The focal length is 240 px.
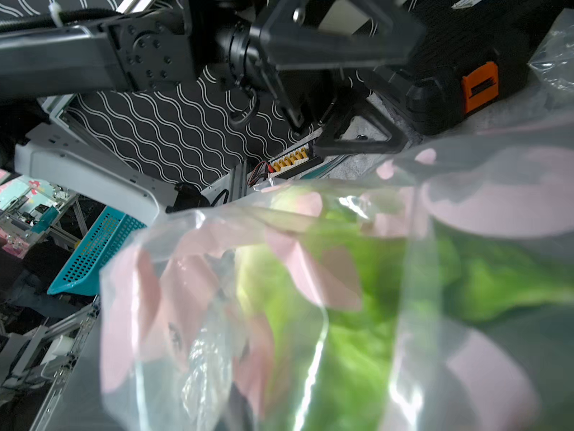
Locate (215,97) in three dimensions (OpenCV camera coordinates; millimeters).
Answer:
(-172, -262, 556)

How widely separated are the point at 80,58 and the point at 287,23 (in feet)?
0.666

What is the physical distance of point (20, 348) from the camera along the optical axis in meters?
0.641

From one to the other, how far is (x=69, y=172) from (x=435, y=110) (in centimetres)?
49.0

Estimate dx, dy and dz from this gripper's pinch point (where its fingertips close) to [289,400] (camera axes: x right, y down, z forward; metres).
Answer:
(0.008, -0.004, -0.032)

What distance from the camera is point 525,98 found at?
33.4cm

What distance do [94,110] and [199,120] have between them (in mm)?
250

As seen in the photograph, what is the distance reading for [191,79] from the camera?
0.227 meters

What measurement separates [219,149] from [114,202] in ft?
1.159

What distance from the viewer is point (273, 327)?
0.327ft

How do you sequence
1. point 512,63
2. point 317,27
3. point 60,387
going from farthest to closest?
1. point 60,387
2. point 512,63
3. point 317,27

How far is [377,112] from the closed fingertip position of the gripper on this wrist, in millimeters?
217

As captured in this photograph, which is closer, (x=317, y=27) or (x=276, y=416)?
(x=276, y=416)

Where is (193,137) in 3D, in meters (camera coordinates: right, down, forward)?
(-0.249, -0.193, 0.613)

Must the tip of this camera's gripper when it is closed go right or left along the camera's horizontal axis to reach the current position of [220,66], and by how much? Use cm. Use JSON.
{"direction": "left", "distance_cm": 6.1}

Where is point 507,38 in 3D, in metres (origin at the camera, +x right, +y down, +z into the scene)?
(0.259, -0.195, 0.307)

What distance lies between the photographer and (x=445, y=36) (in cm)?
37.0

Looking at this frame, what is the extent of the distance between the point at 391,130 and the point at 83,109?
0.682 meters

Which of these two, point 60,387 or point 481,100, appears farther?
point 60,387

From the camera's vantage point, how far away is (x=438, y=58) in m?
0.346

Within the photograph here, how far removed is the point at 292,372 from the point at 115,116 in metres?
0.679

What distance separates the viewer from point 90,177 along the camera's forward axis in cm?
30.2

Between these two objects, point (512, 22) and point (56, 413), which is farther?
point (56, 413)

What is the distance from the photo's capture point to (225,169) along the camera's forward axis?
0.688 metres

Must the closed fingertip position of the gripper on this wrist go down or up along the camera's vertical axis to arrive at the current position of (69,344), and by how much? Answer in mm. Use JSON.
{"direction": "down", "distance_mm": 277}

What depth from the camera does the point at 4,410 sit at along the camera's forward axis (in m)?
0.633

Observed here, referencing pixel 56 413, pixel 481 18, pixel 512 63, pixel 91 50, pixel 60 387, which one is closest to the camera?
pixel 91 50
